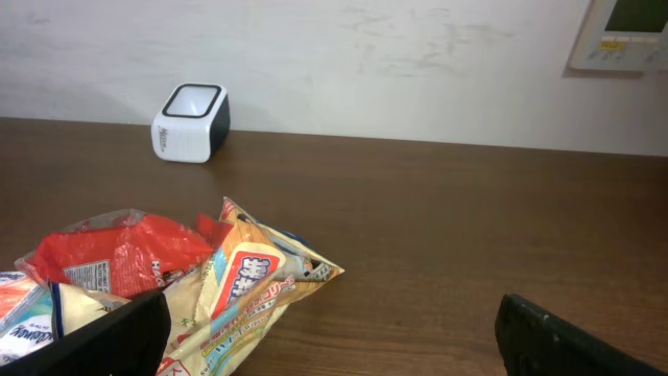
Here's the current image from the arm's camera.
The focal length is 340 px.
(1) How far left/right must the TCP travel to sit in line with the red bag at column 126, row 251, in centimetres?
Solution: left by 16.0 cm
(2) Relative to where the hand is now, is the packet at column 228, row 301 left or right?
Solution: left
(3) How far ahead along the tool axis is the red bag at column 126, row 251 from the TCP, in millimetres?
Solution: about 144 mm
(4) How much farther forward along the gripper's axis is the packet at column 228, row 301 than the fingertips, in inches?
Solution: about 4.3 in
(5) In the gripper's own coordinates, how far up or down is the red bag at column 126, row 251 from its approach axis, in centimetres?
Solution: down by 8.3 cm
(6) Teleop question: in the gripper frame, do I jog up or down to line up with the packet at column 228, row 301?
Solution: down
